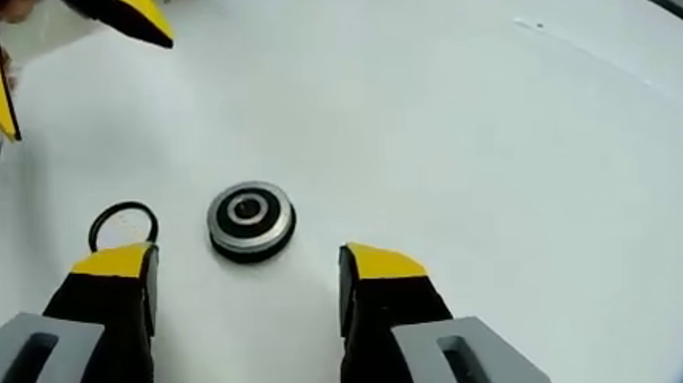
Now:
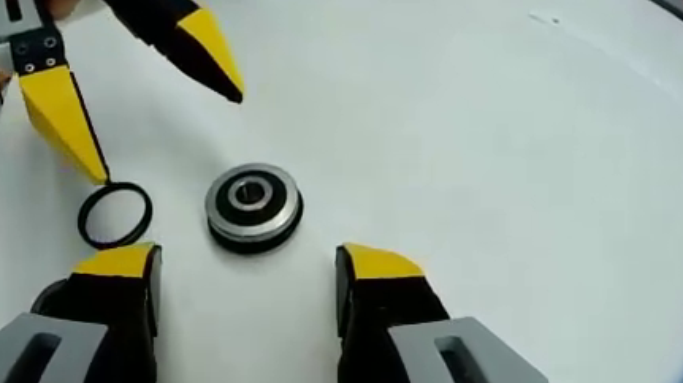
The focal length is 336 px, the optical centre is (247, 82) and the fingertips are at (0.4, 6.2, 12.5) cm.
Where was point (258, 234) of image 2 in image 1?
[255, 245]
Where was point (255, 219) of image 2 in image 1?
[253, 232]
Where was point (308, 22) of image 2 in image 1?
[297, 39]
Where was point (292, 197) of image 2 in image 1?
[285, 210]
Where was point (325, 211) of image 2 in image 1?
[318, 221]
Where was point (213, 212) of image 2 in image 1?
[214, 227]
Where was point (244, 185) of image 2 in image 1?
[242, 202]
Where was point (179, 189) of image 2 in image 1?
[181, 205]
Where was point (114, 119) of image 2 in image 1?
[114, 140]
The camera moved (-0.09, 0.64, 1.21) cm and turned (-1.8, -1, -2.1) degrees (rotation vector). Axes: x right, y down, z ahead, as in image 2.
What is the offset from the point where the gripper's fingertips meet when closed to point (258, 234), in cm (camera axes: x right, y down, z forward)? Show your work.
In image 1: (255, 245)
Lens distortion: too large to triangulate
Estimated depth ≈ 12.6 cm
Right of the camera ≈ 0.4 cm
Down from the camera ≈ 6.1 cm
From the fingertips = (right, down, depth) − fingertips = (0.4, 6.1, 12.6) − (0.4, 6.2, 12.5) = (0.0, -0.1, 0.1) cm
Between the fingers? yes
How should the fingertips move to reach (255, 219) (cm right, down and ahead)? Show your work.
In image 1: (253, 232)
Lens distortion: small
Corrected for the turn = (253, 232) rotated by (1.8, 1, 2.1) degrees = (254, 220)
Disparity in x = 254 − 255 = -1 px, too small to triangulate
Estimated depth ≈ 13.0 cm
Right of the camera ≈ 0.3 cm
Down from the camera ≈ 5.6 cm
From the fingertips = (right, down, depth) − fingertips = (0.3, 5.6, 13.0) − (0.4, 6.2, 12.5) = (-0.1, -0.6, 0.5) cm
Between the fingers? yes
